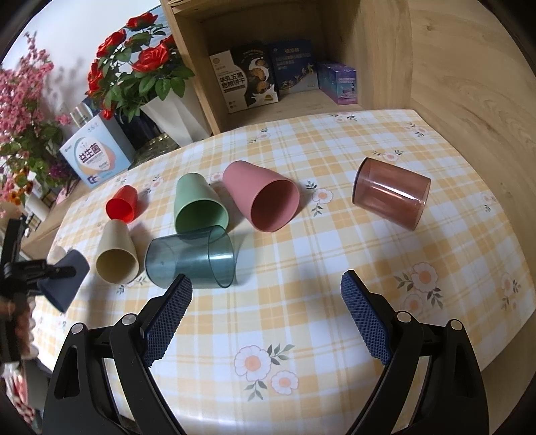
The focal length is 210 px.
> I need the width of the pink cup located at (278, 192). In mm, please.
62 millimeters
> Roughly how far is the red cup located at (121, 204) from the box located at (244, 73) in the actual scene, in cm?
50.9 centimeters
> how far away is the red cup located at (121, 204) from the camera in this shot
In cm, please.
36.1 centimeters
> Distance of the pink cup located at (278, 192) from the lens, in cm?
27.9 centimeters
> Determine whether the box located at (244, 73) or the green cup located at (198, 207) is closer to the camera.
the green cup
